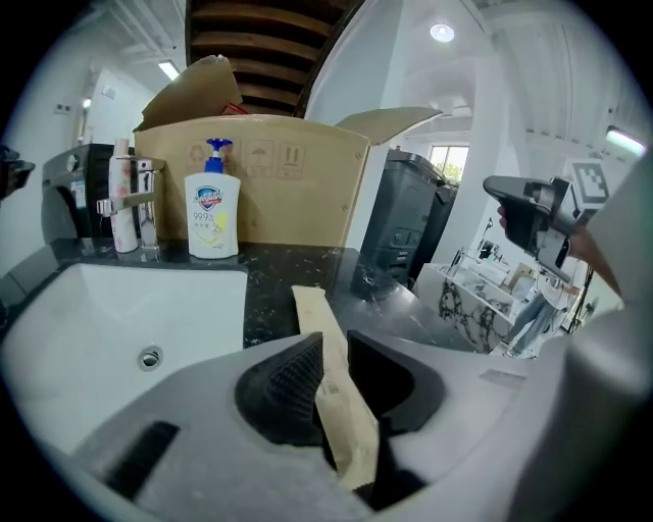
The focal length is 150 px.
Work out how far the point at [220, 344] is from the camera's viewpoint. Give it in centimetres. Close to 11.8 centimetres.
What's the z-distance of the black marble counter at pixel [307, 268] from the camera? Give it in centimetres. Maybe 28.5 centimetres.
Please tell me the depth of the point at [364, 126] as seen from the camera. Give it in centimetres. The camera is 40.7 centimetres from the point at [364, 126].
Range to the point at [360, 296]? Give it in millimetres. Estimated at 242 millimetres.
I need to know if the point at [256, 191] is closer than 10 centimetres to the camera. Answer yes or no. No
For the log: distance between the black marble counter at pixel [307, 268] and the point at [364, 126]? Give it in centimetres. The distance is about 49.2 centimetres.
